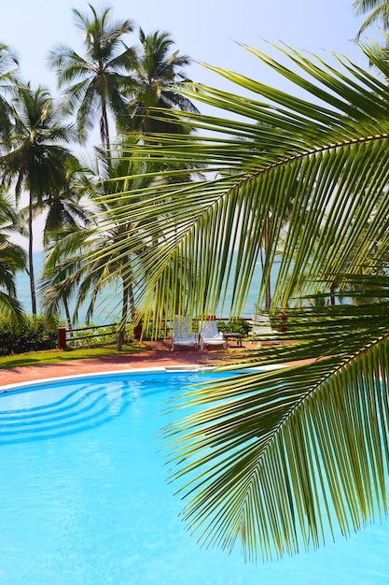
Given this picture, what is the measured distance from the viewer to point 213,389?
162 cm

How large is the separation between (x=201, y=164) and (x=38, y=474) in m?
8.45

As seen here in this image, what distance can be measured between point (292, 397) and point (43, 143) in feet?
92.0

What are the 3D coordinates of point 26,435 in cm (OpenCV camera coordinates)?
(-322, 272, 1010)

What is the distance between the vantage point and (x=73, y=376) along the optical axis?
13.2 m

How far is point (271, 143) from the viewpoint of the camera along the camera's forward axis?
132 cm

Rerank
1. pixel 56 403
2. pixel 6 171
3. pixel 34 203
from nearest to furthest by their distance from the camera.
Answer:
pixel 56 403, pixel 6 171, pixel 34 203

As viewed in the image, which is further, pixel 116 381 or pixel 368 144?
pixel 116 381

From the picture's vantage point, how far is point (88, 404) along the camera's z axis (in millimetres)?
11852

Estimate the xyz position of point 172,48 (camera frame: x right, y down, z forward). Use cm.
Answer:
(-115, -1256, 2717)

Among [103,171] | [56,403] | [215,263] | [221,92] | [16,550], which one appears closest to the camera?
[221,92]

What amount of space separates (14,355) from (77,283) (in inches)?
125

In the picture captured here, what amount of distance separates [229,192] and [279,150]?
0.57 feet

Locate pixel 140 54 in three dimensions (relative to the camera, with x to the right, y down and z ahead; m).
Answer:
(-2.73, -11.98, 26.61)

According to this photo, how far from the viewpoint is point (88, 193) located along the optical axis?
55.2ft

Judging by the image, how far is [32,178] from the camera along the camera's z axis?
26.8 meters

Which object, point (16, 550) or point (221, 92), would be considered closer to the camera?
point (221, 92)

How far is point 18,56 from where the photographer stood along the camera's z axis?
22.6 metres

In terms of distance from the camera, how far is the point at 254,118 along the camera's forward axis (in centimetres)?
127

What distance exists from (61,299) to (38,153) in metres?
13.8

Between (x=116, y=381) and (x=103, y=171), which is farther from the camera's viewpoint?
(x=103, y=171)

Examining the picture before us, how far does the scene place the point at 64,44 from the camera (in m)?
24.9

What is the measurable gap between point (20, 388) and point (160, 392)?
328 centimetres
